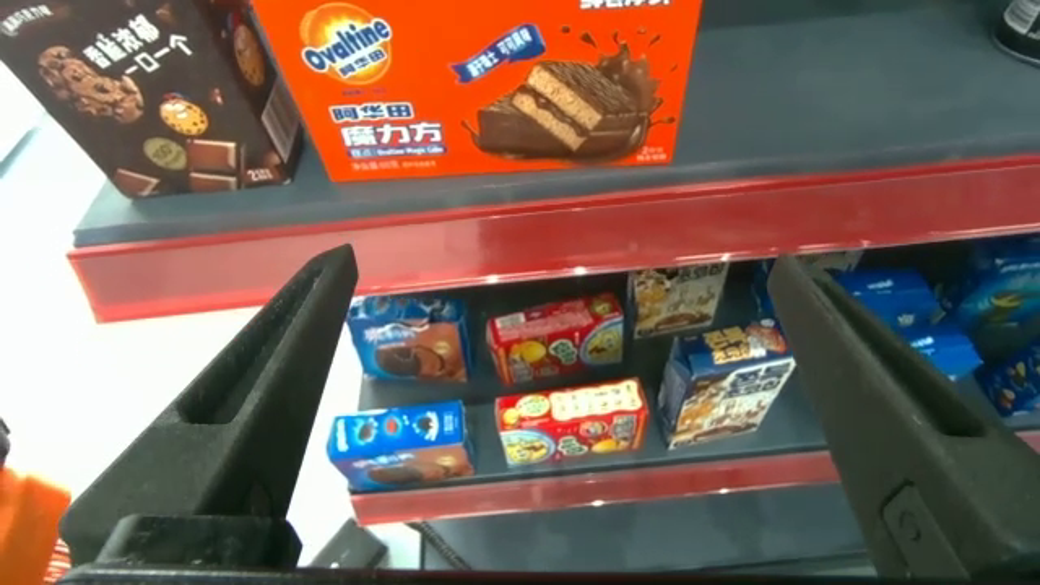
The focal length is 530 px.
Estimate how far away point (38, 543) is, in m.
0.32
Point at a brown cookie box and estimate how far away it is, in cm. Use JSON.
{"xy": [156, 90], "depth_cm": 21.7}
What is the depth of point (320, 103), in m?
0.22
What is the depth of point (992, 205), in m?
0.25
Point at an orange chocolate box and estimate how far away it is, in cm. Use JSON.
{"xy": [488, 82], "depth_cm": 21.6}
